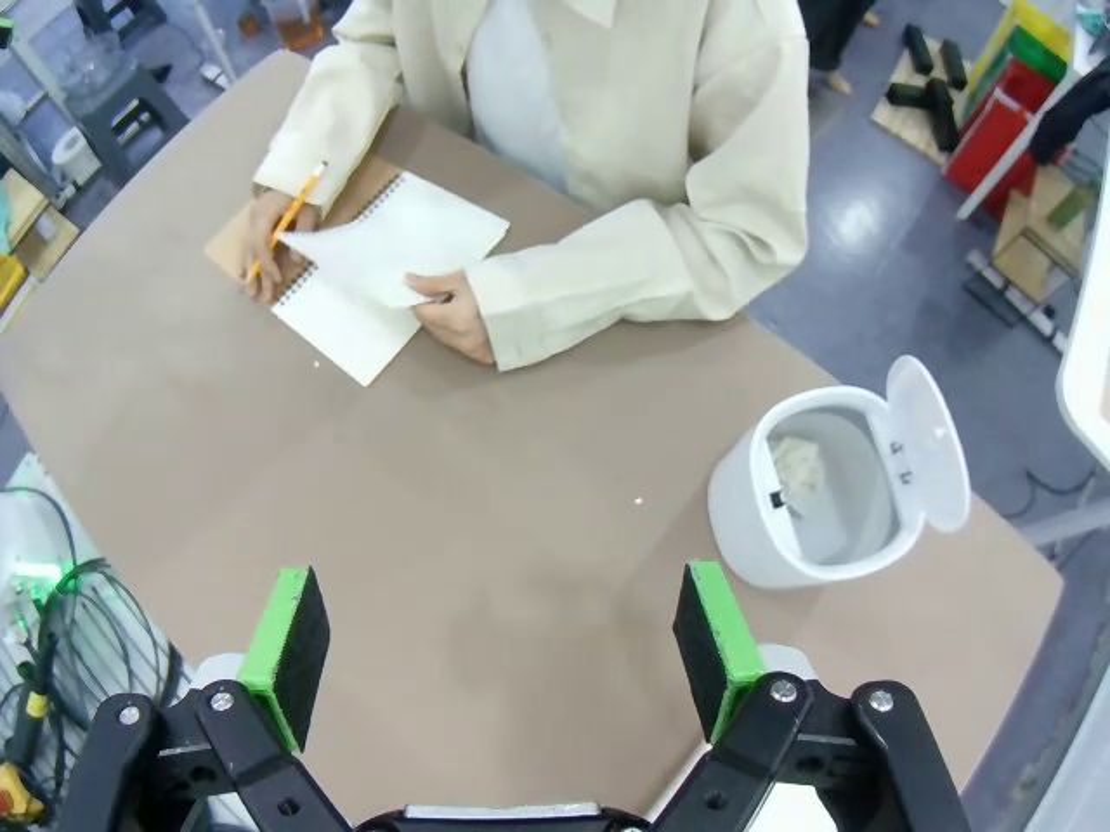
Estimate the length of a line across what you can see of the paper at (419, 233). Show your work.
Physical size ≈ 17.3 cm
Edge pixels: (324, 283), (474, 206)
Size in the image = √((474 - 324)² + (283 - 206)²) = 169 px
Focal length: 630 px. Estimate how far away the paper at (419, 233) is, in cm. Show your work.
Distance = focal length × physical size / size in the image = 630 × 17.3 / 169 = 64.5 cm
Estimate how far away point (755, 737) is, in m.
0.087
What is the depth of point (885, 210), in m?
1.670
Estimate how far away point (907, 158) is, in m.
1.732
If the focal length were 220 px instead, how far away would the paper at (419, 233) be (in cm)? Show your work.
Distance = focal length × physical size / size in the image = 220 × 17.3 / 169 = 22.5 cm
